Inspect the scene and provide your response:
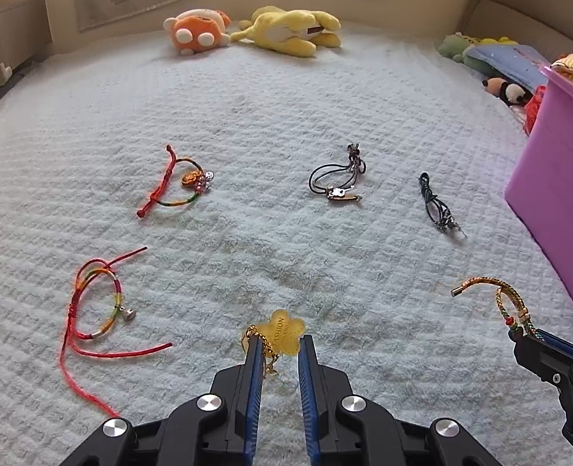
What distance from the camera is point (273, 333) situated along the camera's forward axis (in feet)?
0.403

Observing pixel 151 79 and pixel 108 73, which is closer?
pixel 151 79

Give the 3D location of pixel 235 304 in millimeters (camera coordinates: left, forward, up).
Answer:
(33, 195, -46)

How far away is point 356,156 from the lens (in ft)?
1.038

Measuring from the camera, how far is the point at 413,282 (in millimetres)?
221

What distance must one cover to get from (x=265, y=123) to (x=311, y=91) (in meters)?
0.140

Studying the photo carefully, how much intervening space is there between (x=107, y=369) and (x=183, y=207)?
0.144 metres

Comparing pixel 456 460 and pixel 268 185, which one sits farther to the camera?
pixel 268 185

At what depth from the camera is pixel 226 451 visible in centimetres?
5.5

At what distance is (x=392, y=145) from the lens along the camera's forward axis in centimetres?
35.8

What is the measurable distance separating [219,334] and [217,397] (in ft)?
0.376

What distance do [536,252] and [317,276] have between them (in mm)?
271

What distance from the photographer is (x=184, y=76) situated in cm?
45.9

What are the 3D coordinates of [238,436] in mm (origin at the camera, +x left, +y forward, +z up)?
(11, 60, -48)

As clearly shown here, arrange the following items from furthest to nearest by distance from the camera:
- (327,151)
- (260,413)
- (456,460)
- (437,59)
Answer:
(437,59)
(327,151)
(260,413)
(456,460)

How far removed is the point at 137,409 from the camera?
0.141 m

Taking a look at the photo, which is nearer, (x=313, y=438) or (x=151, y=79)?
(x=313, y=438)

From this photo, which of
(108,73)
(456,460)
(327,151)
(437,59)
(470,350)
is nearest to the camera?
(456,460)

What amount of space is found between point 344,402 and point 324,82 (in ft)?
1.676

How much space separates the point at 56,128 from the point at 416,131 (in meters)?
0.533

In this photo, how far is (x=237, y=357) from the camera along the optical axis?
0.172m

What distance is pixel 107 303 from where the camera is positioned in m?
0.186

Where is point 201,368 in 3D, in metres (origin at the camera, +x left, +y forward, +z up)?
(0.051, 0.165, -0.079)
